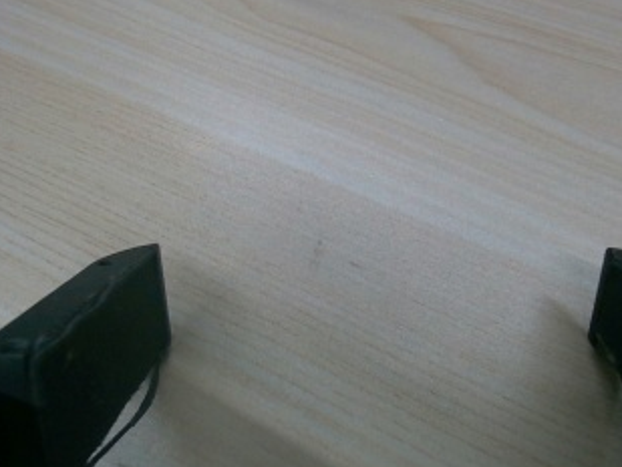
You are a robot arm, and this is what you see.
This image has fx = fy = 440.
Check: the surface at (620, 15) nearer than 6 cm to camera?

no

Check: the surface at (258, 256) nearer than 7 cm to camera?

no

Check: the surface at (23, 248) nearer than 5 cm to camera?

no

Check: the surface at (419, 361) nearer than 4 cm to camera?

no

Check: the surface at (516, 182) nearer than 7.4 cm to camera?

no

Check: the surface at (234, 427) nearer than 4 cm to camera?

no

